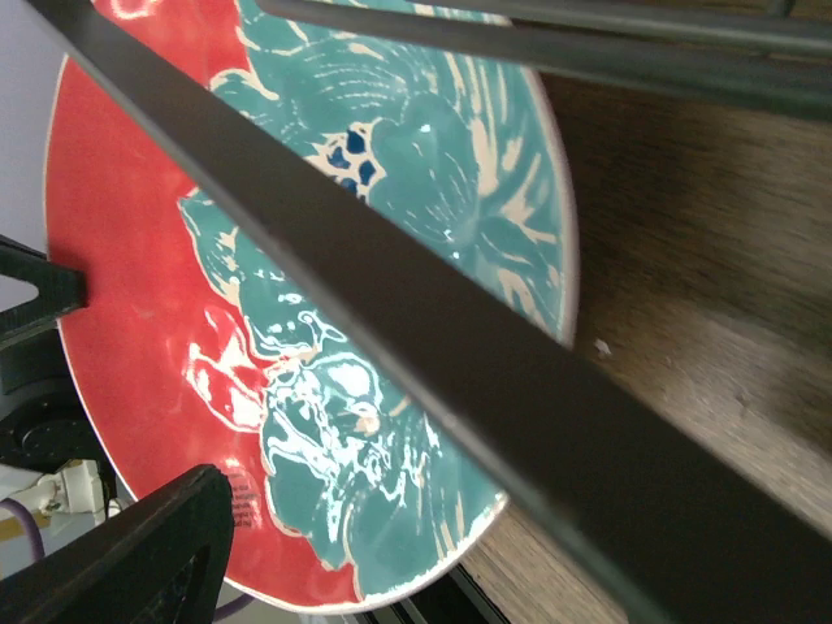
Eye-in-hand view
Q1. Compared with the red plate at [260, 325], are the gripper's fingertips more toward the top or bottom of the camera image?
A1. bottom

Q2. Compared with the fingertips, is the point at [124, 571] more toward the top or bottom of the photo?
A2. bottom

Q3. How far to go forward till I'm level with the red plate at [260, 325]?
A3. about 91 millimeters

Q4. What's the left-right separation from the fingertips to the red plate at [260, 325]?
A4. left 58 millimeters

